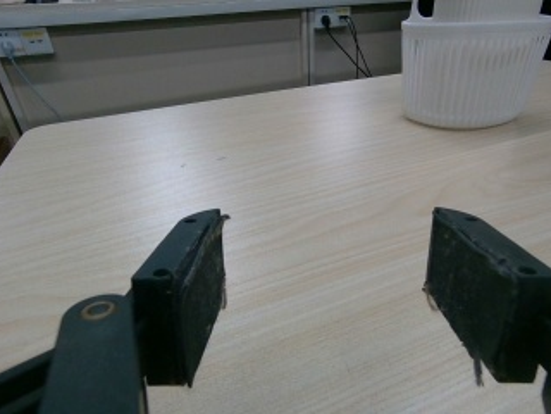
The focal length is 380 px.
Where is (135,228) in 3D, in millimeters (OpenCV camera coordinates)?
(-94, 15, 258)

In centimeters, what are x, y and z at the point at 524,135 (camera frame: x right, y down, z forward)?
(24.9, -7.2, 35.8)

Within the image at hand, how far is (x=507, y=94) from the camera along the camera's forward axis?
1.129 ft

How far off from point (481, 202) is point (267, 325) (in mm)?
179

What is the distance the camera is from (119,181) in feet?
1.059

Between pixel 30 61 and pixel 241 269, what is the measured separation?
1502mm

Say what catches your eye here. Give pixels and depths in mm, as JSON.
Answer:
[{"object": "basket", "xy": [476, 73], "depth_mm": 338}]

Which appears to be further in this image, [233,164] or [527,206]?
[233,164]

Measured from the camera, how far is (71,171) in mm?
348

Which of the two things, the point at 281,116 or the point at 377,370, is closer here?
the point at 377,370

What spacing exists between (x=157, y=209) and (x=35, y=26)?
1.383 meters

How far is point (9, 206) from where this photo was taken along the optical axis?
0.979 ft

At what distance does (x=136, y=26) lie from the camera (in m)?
1.410

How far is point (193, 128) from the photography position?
1.414 feet

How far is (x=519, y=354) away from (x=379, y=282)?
0.127 m

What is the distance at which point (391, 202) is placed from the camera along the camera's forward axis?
26.5 cm

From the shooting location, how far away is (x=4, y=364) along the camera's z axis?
0.170 m

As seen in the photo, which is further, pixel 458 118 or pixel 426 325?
pixel 458 118
